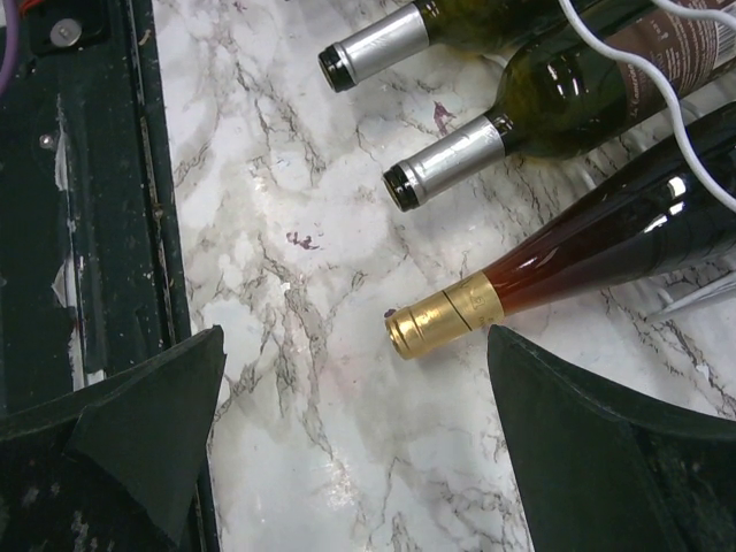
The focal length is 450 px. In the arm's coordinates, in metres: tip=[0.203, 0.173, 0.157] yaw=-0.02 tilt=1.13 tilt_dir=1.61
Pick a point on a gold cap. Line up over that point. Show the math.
Gold cap: at (468, 305)
Where the gripper would land: (392, 366)
Error right in the picture: about 0.045 m
Error up in the picture: about 0.029 m
Picture right, in the arm's axes = (cos(yaw), sin(yaw)) = (cos(-0.02), sin(-0.02)) = (1.000, -0.020)
Picture up, in the arm's axes = (-sin(yaw), cos(yaw)) = (0.020, 1.000)
Move = error right * picture right + error up * picture up = 0.045 * (1.000, -0.020) + 0.029 * (0.020, 1.000) = (0.046, 0.028) m
Target = tip + move = (0.203, 0.173) + (0.046, 0.028) = (0.249, 0.201) m
Length of the move = sqrt(0.046^2 + 0.028^2) = 0.054 m
Lined up before the move (within 0.02 m)? 0.054 >= 0.02, so no
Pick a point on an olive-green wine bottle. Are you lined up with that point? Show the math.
Olive-green wine bottle: at (474, 25)
Where the gripper would land: (392, 366)
Error right in the picture: about 0.061 m
Error up in the picture: about 0.204 m
Picture right, in the arm's axes = (cos(yaw), sin(yaw)) = (cos(-0.02), sin(-0.02)) = (1.000, -0.020)
Picture up, in the arm's axes = (-sin(yaw), cos(yaw)) = (0.020, 1.000)
Move = error right * picture right + error up * picture up = 0.061 * (1.000, -0.020) + 0.204 * (0.020, 1.000) = (0.065, 0.203) m
Target = tip + move = (0.203, 0.173) + (0.065, 0.203) = (0.268, 0.376) m
Length of the move = sqrt(0.065^2 + 0.203^2) = 0.213 m
Lined up (within 0.02 m)? 0.213 >= 0.02, so no
